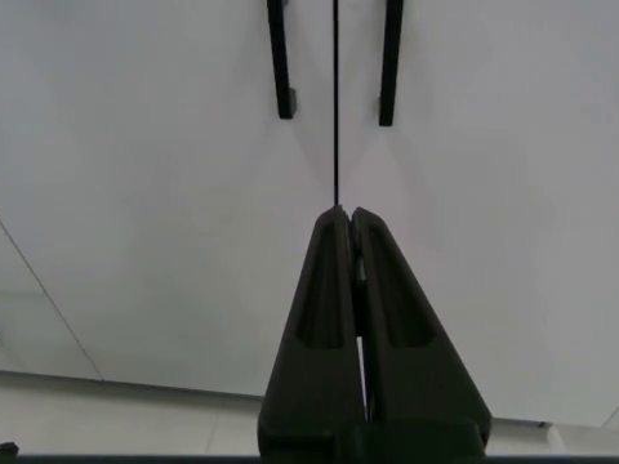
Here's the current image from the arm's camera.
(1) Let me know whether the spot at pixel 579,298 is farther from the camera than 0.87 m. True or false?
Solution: False
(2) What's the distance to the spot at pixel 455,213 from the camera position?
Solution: 0.383 m
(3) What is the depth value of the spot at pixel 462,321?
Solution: 0.471 m
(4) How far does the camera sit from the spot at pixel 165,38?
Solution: 0.323 m
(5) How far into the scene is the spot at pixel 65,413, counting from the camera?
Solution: 0.753 m
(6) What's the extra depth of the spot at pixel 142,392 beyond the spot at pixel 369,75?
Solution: 0.455 m
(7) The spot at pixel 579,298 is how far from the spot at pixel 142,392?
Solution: 0.713 m
